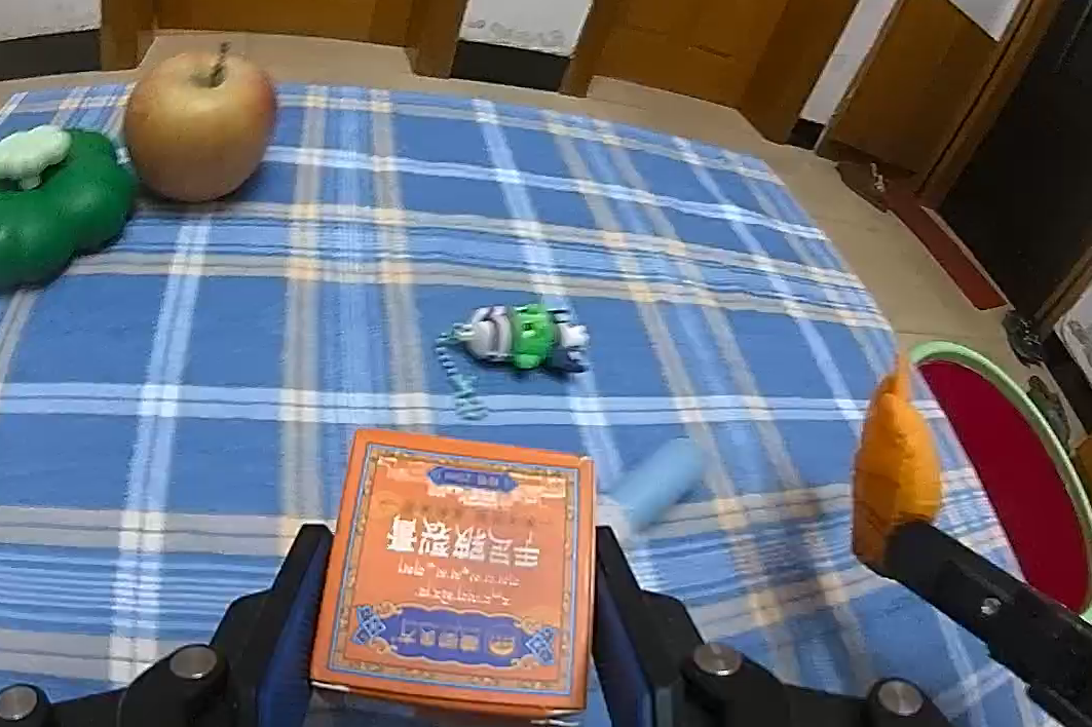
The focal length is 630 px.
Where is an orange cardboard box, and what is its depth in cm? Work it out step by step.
Location: (457, 591)
Endpoints: (330, 558), (592, 596)
Apparent size = √((592 − 330)² + (596 − 558)²) = 265 px
Real size ≈ 4.4 cm
Depth = focal length × real size / apparent size = 630 × 4.4 / 265 = 10.5 cm
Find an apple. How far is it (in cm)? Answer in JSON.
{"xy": [200, 114], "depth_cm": 22.1}
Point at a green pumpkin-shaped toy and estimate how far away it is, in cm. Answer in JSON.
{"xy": [51, 193], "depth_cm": 20.7}
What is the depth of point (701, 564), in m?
0.198
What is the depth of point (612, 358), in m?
0.252
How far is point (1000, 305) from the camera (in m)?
1.871
